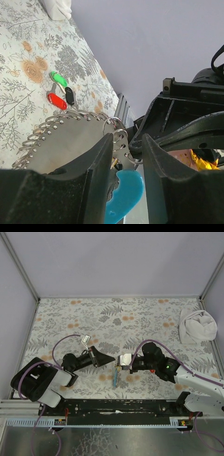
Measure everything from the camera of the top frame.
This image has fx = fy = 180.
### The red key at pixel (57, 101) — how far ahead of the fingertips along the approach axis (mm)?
165 millimetres.

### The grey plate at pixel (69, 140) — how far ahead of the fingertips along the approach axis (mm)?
18 millimetres.

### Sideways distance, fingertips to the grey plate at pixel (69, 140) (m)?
0.059 metres to the left.

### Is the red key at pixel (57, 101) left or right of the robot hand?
Left.

